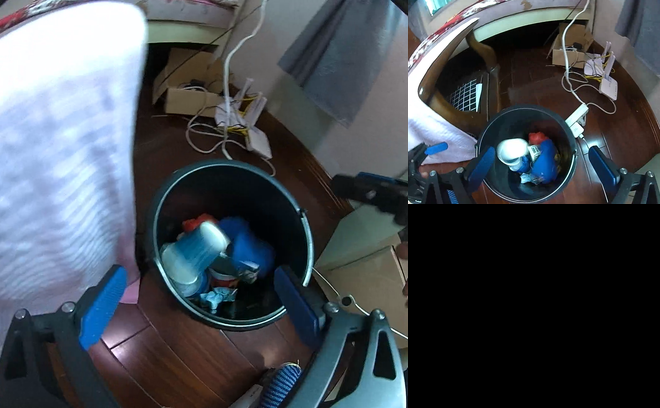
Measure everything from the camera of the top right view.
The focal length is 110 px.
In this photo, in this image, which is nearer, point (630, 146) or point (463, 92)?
point (630, 146)

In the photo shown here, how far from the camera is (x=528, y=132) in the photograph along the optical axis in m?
0.411

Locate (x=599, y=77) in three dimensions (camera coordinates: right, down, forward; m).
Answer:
(0.364, -0.150, 0.549)

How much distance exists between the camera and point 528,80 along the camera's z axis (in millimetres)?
677

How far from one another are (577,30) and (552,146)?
31.43 inches

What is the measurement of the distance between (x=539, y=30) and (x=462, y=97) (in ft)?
2.383

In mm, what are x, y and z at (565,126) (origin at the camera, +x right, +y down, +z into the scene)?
(69, 54, 238)

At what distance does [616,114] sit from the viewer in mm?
459

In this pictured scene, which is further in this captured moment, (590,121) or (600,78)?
(600,78)

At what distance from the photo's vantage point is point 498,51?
92.9 cm

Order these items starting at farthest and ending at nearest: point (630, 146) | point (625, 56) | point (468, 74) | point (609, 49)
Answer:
point (468, 74) > point (609, 49) > point (625, 56) > point (630, 146)

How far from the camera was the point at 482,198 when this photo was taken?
0.346 meters

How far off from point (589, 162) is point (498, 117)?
39.5 centimetres

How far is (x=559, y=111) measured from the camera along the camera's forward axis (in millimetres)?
532

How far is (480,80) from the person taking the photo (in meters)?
0.633

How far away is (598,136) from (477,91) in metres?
0.671

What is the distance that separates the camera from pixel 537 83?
647 millimetres

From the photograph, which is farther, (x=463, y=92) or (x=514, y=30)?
(x=514, y=30)

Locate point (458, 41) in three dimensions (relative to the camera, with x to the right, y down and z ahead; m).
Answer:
(-0.226, -0.190, 0.245)

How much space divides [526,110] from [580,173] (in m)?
0.347

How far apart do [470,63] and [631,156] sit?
110.3cm

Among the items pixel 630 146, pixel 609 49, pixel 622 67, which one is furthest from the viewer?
pixel 609 49

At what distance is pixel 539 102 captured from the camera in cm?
58.0
